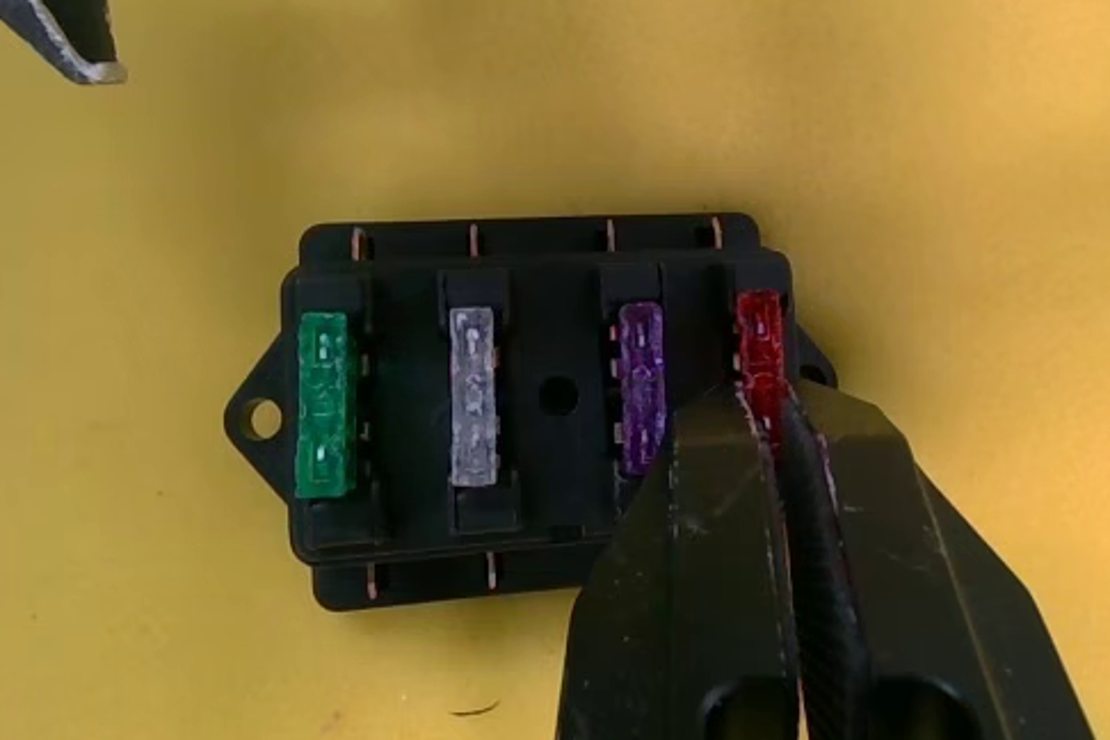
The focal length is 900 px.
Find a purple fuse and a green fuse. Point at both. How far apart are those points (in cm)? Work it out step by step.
Purple fuse: pixel (642, 320), depth ≈ 11.6 cm
Green fuse: pixel (327, 348), depth ≈ 10.9 cm
Gap in the image plane ≈ 3.8 cm
Depth gap = 11.6 − 10.9 = 0.7 cm
Distance = √(gap in the image plane² + depth gap²) = √(3.8² + 0.7²) = 3.9 cm
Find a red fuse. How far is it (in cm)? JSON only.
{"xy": [759, 307], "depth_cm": 11.0}
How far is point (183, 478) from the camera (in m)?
0.125
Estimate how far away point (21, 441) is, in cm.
12.6
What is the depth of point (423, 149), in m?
0.135
